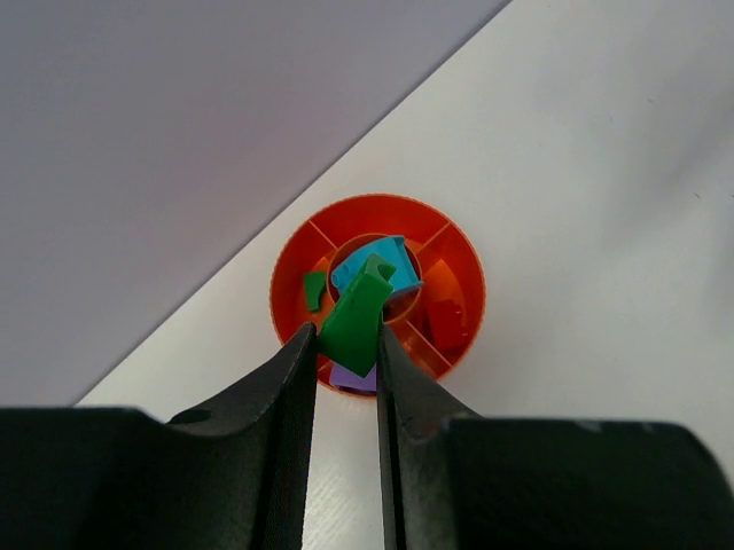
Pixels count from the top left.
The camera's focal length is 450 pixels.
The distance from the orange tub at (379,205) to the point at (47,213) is 21.0 cm.
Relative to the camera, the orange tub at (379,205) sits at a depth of 33.9 cm.
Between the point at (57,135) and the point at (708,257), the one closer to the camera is the point at (57,135).
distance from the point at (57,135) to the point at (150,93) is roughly 5.4 cm
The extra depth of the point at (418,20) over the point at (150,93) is 17.0 cm.
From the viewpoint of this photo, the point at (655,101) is 48.0 cm away.
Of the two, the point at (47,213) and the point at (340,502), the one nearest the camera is the point at (340,502).
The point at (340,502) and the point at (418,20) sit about 45.5 cm from each other.
